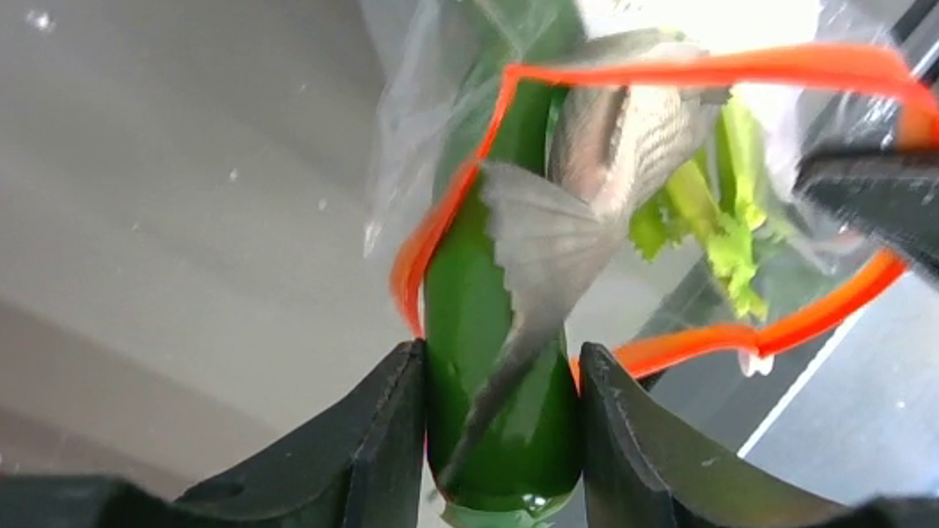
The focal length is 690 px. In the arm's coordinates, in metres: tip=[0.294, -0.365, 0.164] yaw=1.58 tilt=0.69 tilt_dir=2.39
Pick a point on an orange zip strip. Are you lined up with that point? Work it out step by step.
Orange zip strip: pixel (869, 69)
Spot straight below the gripper: (502, 359)
Offset right in the image ≈ 0.064 m
Offset up in the image ≈ 0.058 m
Image right, in the arm's axes = (cos(yaw), sin(yaw)) = (cos(1.58), sin(1.58)) = (-0.009, 1.000)
Image up, in the arm's axes = (-sin(yaw), cos(yaw)) = (-1.000, -0.009)
Move = offset right × image right + offset up × image up = 0.064 × (-0.009, 1.000) + 0.058 × (-1.000, -0.009) = (-0.059, 0.063) m
New position = tip + move = (0.294, -0.365) + (-0.059, 0.063) = (0.235, -0.302) m
Distance to move = √((-0.059)² + 0.063²) = 0.086 m
Lined up (within 0.02 m)? 0.086 ≥ 0.02, so no
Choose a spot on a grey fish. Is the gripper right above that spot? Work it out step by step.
Grey fish: pixel (620, 137)
Spot straight below the gripper: (502, 359)
Offset right in the image ≈ 0.024 m
Offset up in the image ≈ 0.046 m
Image right, in the arm's axes = (cos(yaw), sin(yaw)) = (cos(1.58), sin(1.58)) = (-0.009, 1.000)
Image up, in the arm's axes = (-sin(yaw), cos(yaw)) = (-1.000, -0.009)
Move = offset right × image right + offset up × image up = 0.024 × (-0.009, 1.000) + 0.046 × (-1.000, -0.009) = (-0.046, 0.024) m
New position = tip + move = (0.294, -0.365) + (-0.046, 0.024) = (0.248, -0.341) m
Distance to move = √((-0.046)² + 0.024²) = 0.052 m
Lined up (within 0.02 m)? 0.052 ≥ 0.02, so no
